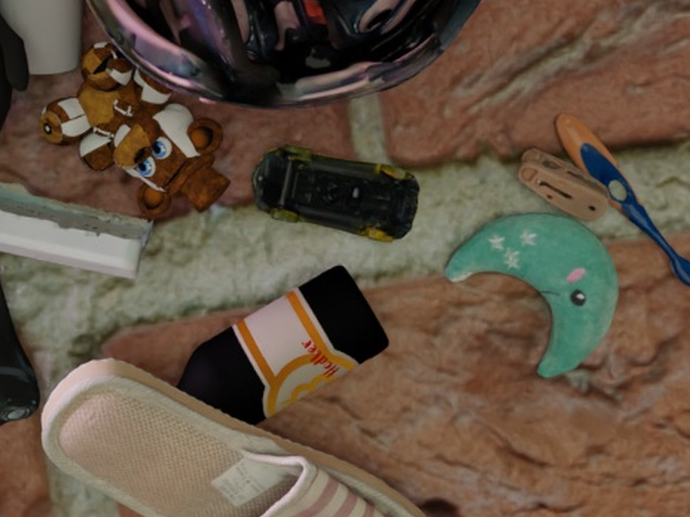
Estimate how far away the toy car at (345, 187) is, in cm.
84.8
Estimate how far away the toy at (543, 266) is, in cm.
84.4
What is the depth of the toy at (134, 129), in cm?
83.6
